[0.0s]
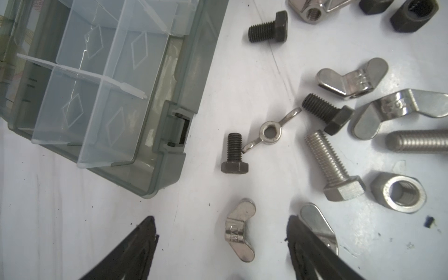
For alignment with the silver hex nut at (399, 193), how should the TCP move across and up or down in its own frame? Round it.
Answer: 13cm right, 0cm up
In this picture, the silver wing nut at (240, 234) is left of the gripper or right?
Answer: right
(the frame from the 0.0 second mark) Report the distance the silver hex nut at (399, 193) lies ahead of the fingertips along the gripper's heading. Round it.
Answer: 2cm
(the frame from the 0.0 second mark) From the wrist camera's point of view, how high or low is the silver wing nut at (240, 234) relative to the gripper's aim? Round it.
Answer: 4cm down
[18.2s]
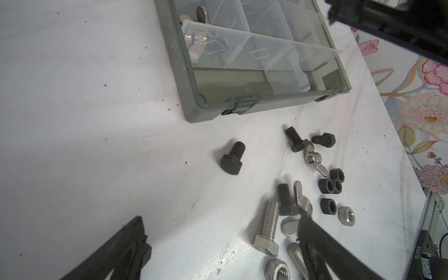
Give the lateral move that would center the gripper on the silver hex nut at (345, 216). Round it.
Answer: 19cm right
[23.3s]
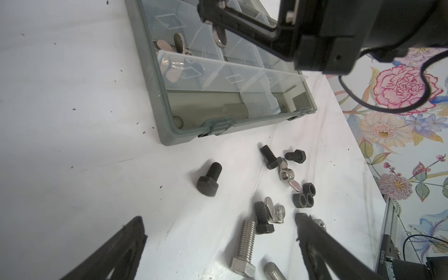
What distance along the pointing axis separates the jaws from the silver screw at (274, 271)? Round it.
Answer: 3cm
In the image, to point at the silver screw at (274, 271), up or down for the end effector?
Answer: down
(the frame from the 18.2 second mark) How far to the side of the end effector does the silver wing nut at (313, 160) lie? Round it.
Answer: 14cm right
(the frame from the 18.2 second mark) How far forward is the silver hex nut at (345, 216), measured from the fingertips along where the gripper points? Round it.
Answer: 10cm
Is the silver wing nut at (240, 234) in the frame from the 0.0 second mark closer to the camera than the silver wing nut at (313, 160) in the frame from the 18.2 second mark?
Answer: yes
